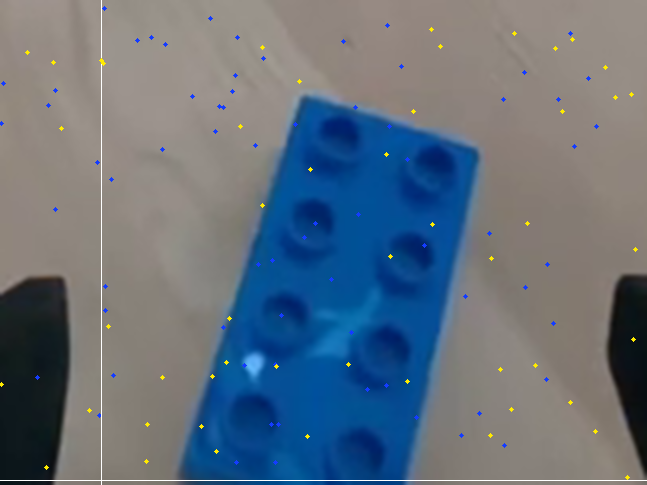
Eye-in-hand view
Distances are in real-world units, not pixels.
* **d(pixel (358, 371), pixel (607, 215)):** 3 inches
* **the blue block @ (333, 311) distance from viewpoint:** 6 inches
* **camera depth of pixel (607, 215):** 8 inches
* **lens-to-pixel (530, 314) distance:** 7 inches
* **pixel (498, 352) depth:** 7 inches
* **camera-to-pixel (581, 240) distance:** 8 inches
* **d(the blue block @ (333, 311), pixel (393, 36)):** 3 inches
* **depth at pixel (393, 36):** 8 inches
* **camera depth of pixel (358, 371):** 6 inches
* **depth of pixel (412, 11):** 8 inches
